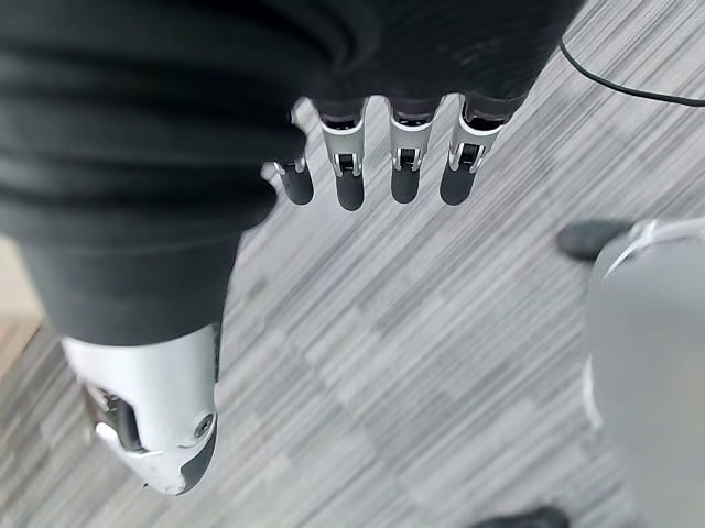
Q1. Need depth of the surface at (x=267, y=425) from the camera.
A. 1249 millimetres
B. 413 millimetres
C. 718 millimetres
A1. C

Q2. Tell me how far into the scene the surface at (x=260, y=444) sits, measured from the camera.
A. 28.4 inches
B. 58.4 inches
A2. A

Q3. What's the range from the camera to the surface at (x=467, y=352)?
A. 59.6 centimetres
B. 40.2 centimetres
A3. A

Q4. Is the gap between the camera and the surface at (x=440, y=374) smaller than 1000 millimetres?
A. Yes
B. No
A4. A

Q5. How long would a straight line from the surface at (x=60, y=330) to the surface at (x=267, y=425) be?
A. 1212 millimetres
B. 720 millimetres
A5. B

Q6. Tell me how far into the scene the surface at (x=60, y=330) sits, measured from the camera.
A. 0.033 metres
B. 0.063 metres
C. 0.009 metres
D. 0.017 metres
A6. B

